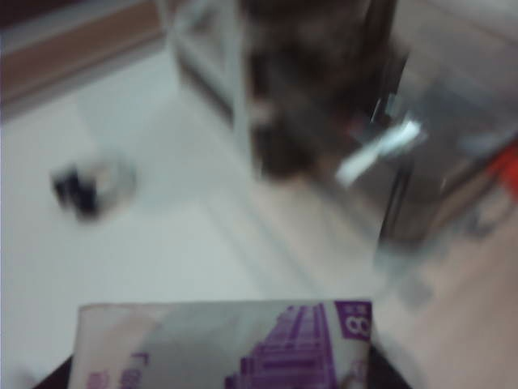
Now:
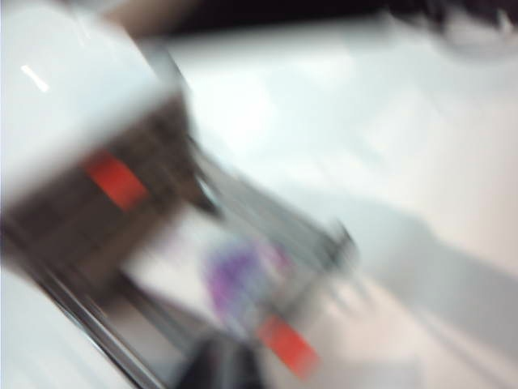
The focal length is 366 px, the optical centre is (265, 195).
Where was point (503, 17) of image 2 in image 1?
out of view
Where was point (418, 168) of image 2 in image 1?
out of view
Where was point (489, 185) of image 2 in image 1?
out of view
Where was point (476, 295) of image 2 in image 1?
out of view
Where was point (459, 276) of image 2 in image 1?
out of view
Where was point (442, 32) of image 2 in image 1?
out of view
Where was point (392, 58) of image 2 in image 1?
out of view
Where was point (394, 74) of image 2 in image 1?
out of view
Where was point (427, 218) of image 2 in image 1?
out of view
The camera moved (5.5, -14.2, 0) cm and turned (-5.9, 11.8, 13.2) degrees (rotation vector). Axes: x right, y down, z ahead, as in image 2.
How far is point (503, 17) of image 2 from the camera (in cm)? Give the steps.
Match in image 1: out of view, so can't triangulate
Estimated depth ≈ 47.9 cm
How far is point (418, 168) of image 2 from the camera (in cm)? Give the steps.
Match in image 1: out of view, so can't triangulate
Estimated depth ≈ 34.9 cm
